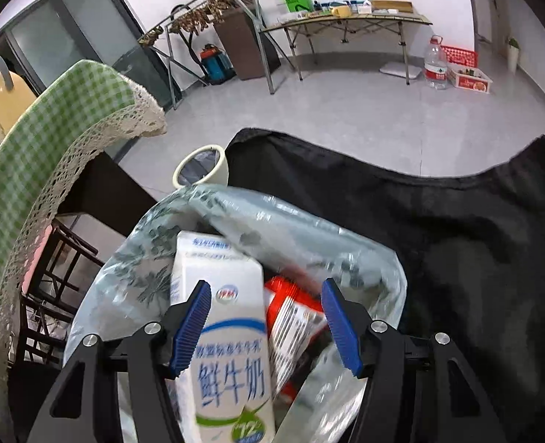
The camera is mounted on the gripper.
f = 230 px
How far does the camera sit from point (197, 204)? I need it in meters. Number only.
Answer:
0.19
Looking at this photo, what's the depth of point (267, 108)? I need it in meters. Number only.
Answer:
1.40
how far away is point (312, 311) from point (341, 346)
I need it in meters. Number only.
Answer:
0.12
